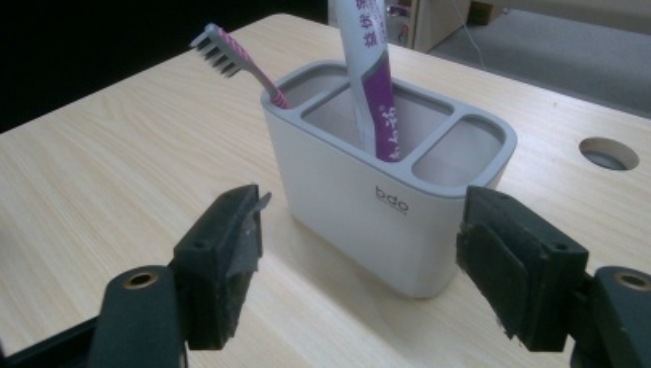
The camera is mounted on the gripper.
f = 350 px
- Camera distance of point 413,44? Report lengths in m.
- Approximately 1.84 meters.
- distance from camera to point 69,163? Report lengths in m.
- The camera is 0.37 meters from point 69,163.
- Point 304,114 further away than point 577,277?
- Yes.
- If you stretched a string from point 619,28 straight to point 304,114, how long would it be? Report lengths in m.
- It comes to 1.57 meters.
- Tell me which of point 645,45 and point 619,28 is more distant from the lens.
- Point 645,45 sits farther back.
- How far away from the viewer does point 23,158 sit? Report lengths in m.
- Roughly 0.38 meters from the viewpoint.
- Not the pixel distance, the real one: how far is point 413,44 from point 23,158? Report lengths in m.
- My estimate is 1.81 meters.
